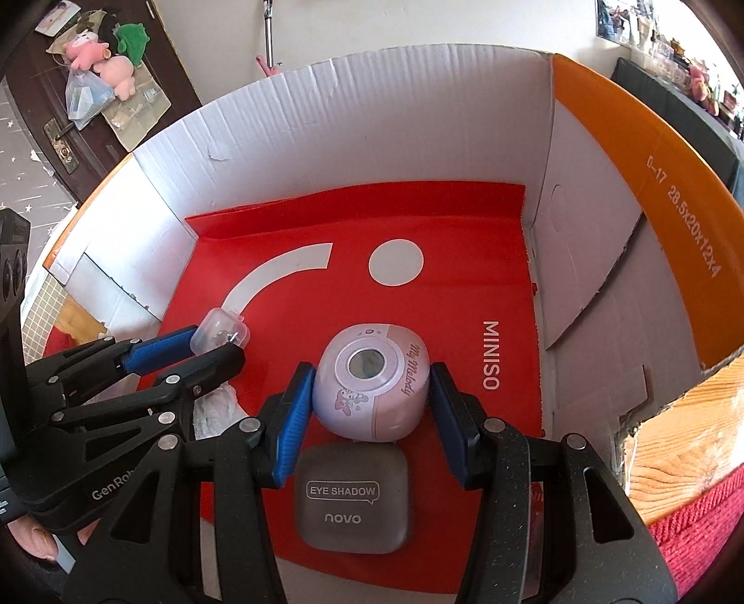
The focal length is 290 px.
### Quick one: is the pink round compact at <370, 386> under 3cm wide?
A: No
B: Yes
A

